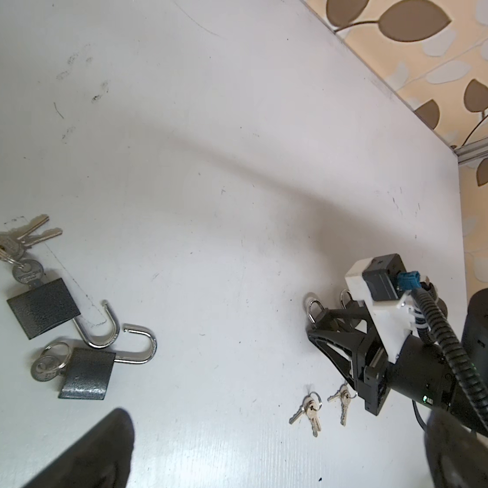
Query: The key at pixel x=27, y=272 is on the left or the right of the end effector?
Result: left
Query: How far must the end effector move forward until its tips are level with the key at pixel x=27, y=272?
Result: 11.5 cm
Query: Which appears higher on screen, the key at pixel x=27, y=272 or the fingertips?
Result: the key at pixel x=27, y=272
